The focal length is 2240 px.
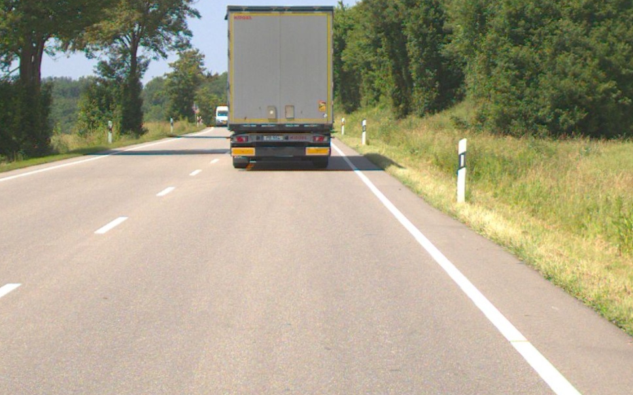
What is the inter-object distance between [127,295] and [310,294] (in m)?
1.51

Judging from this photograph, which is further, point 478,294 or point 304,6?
point 304,6

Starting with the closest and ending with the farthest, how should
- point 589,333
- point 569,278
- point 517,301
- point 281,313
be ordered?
point 589,333, point 281,313, point 517,301, point 569,278

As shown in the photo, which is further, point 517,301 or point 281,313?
point 517,301

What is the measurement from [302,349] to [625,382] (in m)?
2.43

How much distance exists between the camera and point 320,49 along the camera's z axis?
5314 centimetres

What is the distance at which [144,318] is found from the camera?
16.2 m

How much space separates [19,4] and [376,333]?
59.1m

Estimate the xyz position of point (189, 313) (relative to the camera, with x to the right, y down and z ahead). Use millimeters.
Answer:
(-949, 855, 16728)

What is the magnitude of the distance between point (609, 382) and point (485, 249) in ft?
38.7

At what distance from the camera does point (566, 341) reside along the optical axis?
14817 mm

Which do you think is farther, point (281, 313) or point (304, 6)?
point (304, 6)

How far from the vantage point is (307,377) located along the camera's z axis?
1279 cm

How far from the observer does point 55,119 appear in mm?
76391

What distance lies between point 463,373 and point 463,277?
7.27m

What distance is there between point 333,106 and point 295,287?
3425 centimetres

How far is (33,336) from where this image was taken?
15.0 metres

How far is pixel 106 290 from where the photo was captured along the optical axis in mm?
18765

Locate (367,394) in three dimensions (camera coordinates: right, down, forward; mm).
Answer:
(276, 1053, 12061)

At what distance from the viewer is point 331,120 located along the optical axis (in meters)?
53.0

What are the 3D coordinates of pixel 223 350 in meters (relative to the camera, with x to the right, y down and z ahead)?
(-0.58, 0.96, 14.15)

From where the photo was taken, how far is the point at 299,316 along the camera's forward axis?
1637cm

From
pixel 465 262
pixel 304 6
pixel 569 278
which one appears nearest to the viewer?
pixel 569 278
